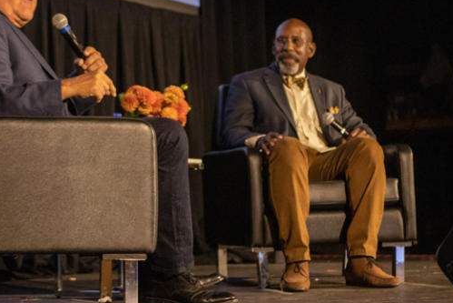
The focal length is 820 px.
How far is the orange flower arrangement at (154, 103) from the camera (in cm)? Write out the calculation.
Opposite edges: (120, 105), (190, 105)
Actual size ≈ 27.1 cm
Size in pixels = 190 − 120 = 70 px
Depth = focal length × actual size / size in pixels = 820 × 27.1 / 70 = 317.5 cm
